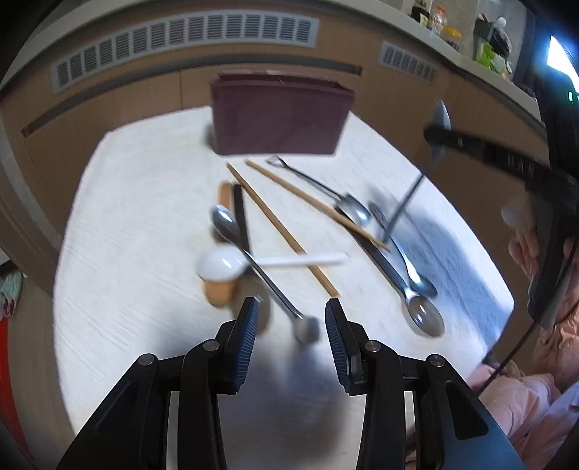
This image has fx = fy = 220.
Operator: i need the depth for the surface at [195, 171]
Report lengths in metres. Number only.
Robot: 0.250
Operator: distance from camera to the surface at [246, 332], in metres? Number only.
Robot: 0.086
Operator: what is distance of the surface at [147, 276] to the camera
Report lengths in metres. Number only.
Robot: 0.164
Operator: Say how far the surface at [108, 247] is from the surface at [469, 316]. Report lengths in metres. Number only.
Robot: 0.404
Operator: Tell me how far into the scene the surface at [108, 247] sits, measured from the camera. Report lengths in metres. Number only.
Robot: 0.171
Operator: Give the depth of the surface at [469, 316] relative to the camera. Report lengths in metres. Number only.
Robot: 0.188
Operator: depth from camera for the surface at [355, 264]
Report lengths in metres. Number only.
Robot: 0.205
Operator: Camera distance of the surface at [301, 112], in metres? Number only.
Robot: 0.243
